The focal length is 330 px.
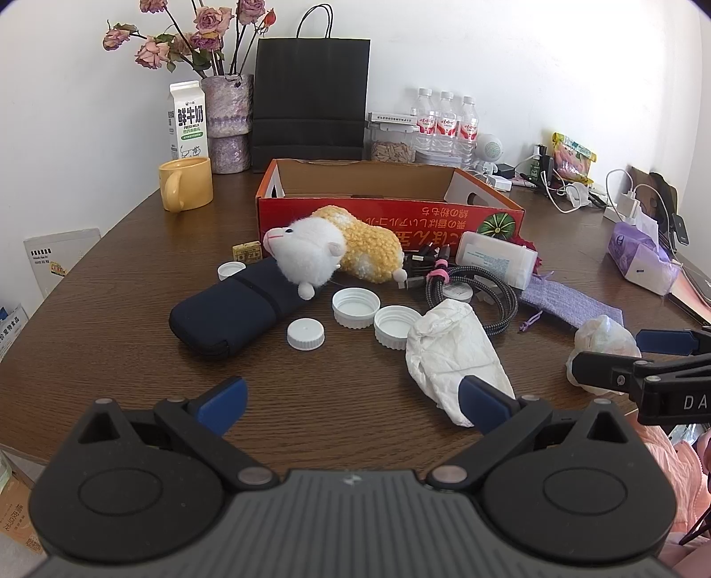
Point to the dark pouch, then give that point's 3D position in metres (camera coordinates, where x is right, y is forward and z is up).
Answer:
[227, 311], at (-0.098, 0.244, -0.012)

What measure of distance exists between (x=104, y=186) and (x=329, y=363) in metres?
0.959

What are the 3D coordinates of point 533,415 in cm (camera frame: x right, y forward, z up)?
(5.1, 7.9, -3.4)

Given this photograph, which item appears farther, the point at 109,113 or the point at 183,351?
the point at 109,113

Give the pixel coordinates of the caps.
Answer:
[356,307]

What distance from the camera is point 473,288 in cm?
33.5

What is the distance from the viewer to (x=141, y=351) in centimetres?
23.5

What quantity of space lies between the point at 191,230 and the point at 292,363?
0.304 meters

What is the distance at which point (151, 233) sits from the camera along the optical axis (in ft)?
1.396

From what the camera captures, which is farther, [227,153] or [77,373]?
[227,153]

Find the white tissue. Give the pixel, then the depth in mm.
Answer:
(453, 351), 236 mm

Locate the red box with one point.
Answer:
(387, 222)

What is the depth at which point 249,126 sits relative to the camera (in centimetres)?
66.4

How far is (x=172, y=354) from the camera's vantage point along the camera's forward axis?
0.781 ft

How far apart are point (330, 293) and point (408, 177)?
0.346m

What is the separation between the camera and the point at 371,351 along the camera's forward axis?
0.849 feet

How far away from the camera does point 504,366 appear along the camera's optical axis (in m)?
0.251

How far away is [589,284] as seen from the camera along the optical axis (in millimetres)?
383

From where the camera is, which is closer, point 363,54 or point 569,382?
point 569,382

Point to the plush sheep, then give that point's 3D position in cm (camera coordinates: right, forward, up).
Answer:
(333, 256), at (-1.5, 26.4, 3.2)

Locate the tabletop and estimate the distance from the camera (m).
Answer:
(111, 311), 0.271 m

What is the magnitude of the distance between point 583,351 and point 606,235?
584 millimetres

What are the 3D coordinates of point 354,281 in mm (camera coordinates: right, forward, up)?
(1, 338, 16)
